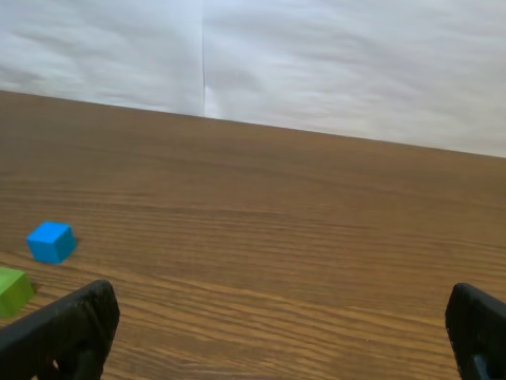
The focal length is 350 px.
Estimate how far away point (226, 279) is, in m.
0.32
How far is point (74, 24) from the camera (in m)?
0.59
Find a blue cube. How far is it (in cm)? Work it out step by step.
Position in the image: (51, 241)
Opposite edges: (34, 258), (69, 227)
Size in pixels = √((69 - 34)² + (258 - 227)²) = 47 px
True size ≈ 4.1 cm
Depth = focal length · true size / size in pixels = 350 · 4.1 / 47 = 30.5 cm
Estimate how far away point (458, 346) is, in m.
0.09
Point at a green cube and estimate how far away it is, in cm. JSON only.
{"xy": [1, 291], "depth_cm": 25.7}
